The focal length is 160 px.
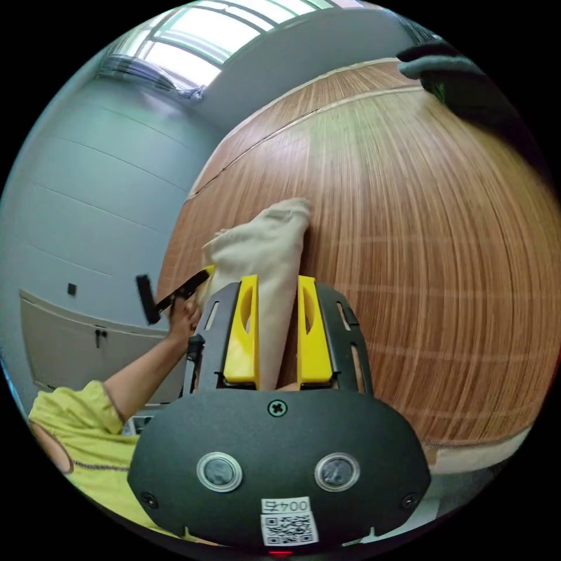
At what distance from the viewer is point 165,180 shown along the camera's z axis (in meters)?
1.27

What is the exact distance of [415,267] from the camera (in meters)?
0.15

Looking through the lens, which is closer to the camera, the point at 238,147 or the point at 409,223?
the point at 409,223

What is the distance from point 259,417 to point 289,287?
188mm

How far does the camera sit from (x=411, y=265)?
0.16 meters

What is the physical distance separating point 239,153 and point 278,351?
87.3 centimetres

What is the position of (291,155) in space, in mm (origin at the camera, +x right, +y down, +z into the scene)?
(35, -352, 366)

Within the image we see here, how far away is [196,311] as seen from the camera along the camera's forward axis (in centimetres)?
37.1

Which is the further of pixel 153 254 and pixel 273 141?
pixel 153 254

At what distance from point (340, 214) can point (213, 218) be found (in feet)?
1.65

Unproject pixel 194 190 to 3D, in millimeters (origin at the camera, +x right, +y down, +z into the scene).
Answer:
(-593, -660, 946)

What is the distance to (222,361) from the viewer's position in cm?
6.5

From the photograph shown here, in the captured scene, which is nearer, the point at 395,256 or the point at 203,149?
the point at 395,256

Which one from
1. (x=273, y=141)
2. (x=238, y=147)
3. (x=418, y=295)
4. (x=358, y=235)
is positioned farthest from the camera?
(x=238, y=147)

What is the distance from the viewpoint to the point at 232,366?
63 mm

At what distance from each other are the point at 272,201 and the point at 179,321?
1.191 feet

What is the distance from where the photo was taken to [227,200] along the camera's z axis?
1.728 ft

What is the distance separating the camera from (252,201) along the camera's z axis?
413 mm

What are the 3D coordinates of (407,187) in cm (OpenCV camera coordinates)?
(19.3, -14.5, 17.3)

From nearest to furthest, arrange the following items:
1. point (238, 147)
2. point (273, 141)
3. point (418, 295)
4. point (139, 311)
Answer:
point (418, 295) < point (273, 141) < point (238, 147) < point (139, 311)

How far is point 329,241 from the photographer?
9.59 inches

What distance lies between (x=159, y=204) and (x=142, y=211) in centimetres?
19.8

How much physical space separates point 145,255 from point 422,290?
1.87 m
